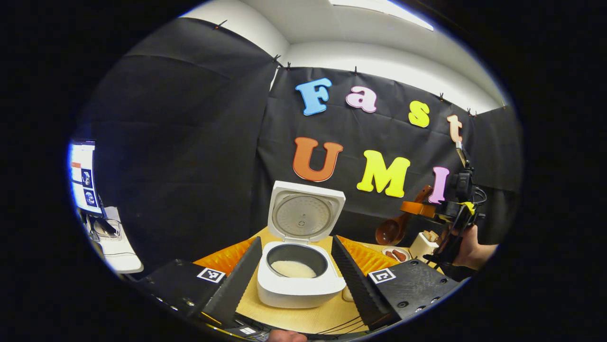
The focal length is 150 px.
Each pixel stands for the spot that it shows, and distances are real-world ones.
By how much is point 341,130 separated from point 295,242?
78.1 cm

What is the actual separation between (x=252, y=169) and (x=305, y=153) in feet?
1.200

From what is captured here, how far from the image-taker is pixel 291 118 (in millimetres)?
979

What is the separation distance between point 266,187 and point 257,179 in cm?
9.1

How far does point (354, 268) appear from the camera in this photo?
82 mm

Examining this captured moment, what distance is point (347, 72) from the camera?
2.876 feet

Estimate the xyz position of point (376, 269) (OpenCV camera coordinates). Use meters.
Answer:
(0.052, 0.077, 0.076)

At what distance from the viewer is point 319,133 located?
94.5 cm

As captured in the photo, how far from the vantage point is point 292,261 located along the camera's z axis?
0.456m

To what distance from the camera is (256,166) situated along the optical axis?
39.01 inches

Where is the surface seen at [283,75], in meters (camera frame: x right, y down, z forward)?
(-0.152, -0.884, 0.972)

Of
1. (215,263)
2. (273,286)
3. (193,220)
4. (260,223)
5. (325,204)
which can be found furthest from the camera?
(260,223)

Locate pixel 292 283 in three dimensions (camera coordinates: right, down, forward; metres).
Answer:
(-0.023, 0.271, 0.245)

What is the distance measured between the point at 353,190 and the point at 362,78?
0.933m

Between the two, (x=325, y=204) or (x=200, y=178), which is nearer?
(x=325, y=204)

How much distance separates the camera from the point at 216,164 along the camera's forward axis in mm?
725

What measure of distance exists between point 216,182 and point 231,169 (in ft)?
0.428

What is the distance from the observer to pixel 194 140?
0.585 metres

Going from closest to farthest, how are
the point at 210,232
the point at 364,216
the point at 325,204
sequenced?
1. the point at 325,204
2. the point at 210,232
3. the point at 364,216

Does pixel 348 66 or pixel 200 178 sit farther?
pixel 348 66

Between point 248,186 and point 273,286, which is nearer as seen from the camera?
point 273,286

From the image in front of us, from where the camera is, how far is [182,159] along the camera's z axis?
547 mm

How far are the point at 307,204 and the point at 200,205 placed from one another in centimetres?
60.6
